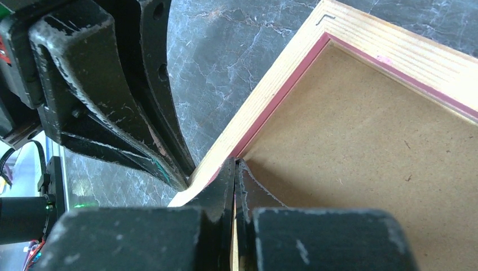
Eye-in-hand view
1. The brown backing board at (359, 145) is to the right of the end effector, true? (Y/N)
Y
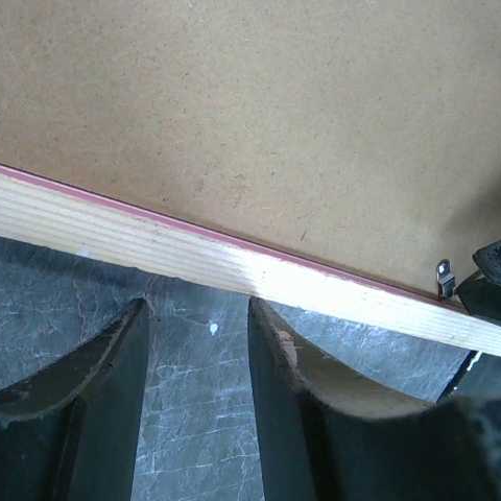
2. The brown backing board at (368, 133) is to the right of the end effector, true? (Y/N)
Y
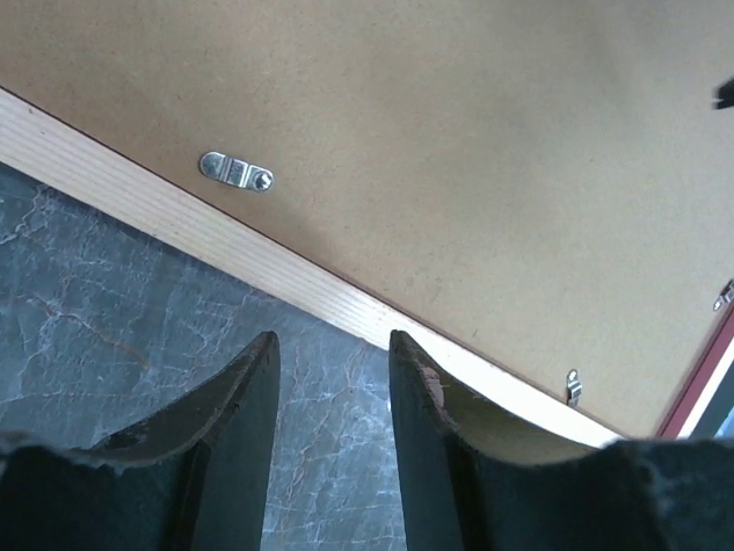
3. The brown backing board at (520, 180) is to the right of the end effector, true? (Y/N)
Y
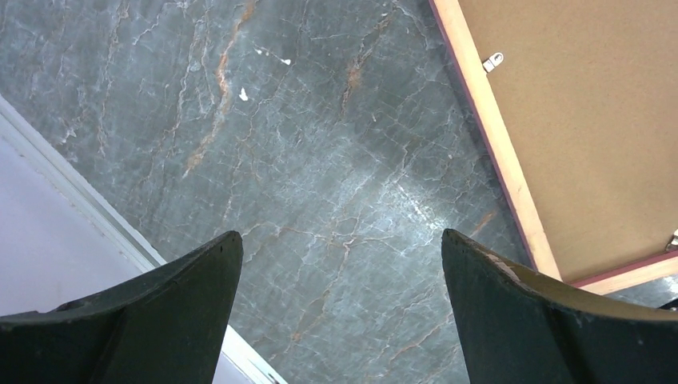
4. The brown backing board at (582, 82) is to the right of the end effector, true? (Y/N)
Y
